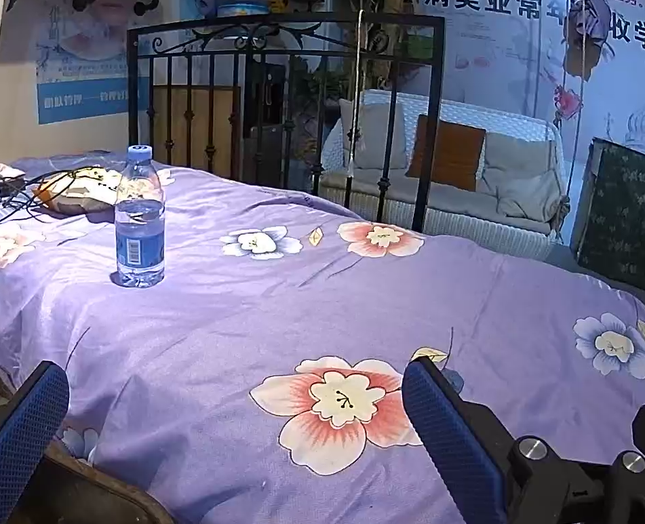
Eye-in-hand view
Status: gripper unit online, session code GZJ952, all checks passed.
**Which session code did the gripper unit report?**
GZJ952

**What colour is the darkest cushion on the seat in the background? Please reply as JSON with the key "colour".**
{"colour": "brown"}

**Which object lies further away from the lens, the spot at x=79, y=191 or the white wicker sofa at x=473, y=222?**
the white wicker sofa

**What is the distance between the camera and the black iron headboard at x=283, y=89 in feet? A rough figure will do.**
6 feet

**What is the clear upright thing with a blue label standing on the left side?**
It is a plastic bottle that looks like bottled water.

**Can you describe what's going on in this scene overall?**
A gripper's two dark blue-padded fingers reach over a bed covered in purple fabric with large flowers, where a water bottle stands near some cables. Behind a black metal bed frame there is a white woven sofa with cushions, and posters with printed text cover the walls.

